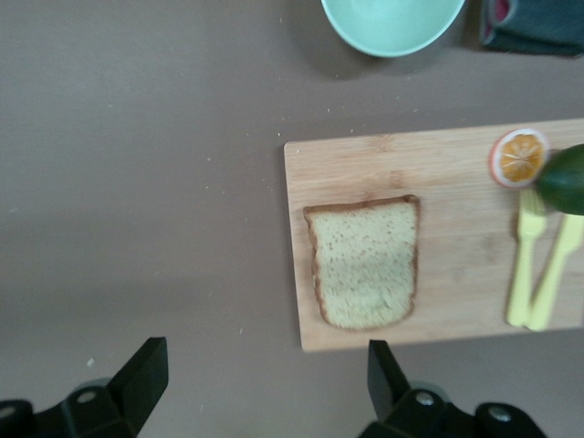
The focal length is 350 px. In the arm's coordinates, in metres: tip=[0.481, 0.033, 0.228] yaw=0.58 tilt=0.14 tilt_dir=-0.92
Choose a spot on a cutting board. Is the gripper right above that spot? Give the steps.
Cutting board: at (467, 244)
Spot straight below the gripper: (279, 223)
Error right in the picture ~ 0.201 m
Error up in the picture ~ -0.022 m
Picture right, in the arm's axes = (cos(yaw), sin(yaw)) = (cos(0.58), sin(0.58)) = (0.836, 0.548)
Picture up, in the arm's axes = (-sin(yaw), cos(yaw)) = (-0.548, 0.836)
Move = error right * picture right + error up * picture up = 0.201 * (0.836, 0.548) + (-0.022) * (-0.548, 0.836) = (0.180, 0.092) m
Target = tip + move = (0.481, 0.033) + (0.180, 0.092) = (0.661, 0.125) m
Distance to move = sqrt(0.180**2 + 0.092**2) = 0.202 m
Lined up (within 0.02 m)? 0.202 >= 0.02, so no
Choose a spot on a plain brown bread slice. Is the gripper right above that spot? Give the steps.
Plain brown bread slice: at (363, 242)
Spot straight below the gripper: (279, 223)
Error right in the picture ~ 0.086 m
Error up in the picture ~ -0.015 m
Picture right, in the arm's axes = (cos(yaw), sin(yaw)) = (cos(0.58), sin(0.58)) = (0.836, 0.548)
Picture up, in the arm's axes = (-sin(yaw), cos(yaw)) = (-0.548, 0.836)
Move = error right * picture right + error up * picture up = 0.086 * (0.836, 0.548) + (-0.015) * (-0.548, 0.836) = (0.080, 0.035) m
Target = tip + move = (0.481, 0.033) + (0.080, 0.035) = (0.561, 0.068) m
Distance to move = sqrt(0.080**2 + 0.035**2) = 0.087 m
Lined up (within 0.02 m)? 0.087 >= 0.02, so no
